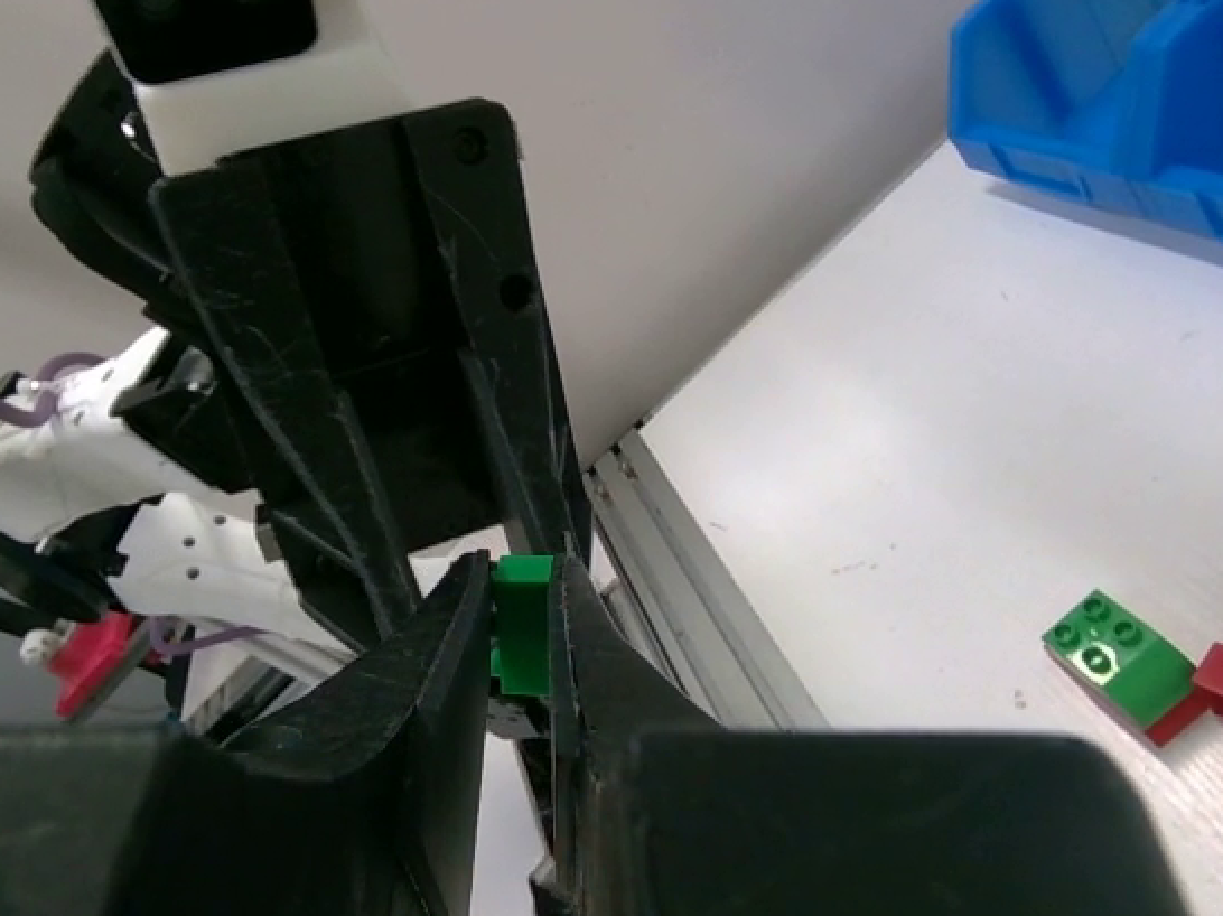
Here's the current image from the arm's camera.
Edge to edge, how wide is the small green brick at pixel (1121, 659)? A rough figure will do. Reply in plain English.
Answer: Roughly 3 cm.
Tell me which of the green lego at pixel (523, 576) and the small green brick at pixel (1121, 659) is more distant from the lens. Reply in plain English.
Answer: The small green brick is further.
